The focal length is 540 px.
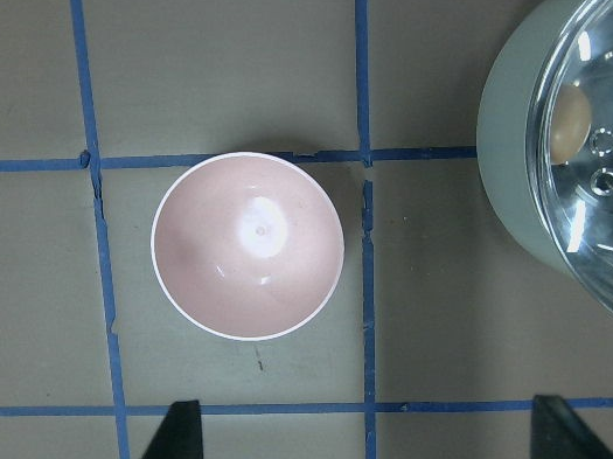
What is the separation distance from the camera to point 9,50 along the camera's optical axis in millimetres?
462

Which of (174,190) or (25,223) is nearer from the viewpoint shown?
(174,190)

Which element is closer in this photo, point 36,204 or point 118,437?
point 36,204

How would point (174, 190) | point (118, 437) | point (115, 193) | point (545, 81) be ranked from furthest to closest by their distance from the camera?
point (118, 437) → point (115, 193) → point (174, 190) → point (545, 81)

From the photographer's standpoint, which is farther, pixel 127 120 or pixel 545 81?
pixel 127 120

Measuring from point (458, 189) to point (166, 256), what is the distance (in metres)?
0.251

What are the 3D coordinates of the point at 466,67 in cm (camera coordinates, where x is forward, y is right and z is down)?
(44.3, 13.3, -13.5)

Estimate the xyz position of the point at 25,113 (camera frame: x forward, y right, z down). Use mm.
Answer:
(472, -244, -100)

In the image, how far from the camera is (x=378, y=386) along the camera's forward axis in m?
0.505

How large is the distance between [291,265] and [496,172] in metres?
0.188

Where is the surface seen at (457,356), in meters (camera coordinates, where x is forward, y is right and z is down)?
(0.495, 0.138, 0.117)

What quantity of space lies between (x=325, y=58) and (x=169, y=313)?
0.267 m

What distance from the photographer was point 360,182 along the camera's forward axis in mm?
468

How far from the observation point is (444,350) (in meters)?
0.495

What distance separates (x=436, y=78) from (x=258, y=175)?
6.65 inches

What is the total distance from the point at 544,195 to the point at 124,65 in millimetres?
349

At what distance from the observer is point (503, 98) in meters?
0.372

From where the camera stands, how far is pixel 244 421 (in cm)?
52.1

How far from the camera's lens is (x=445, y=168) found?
461 mm

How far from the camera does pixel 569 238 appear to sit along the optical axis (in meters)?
0.338

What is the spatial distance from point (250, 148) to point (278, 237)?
0.265 ft

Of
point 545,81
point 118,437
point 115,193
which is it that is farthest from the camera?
point 118,437

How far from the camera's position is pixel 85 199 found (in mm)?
485
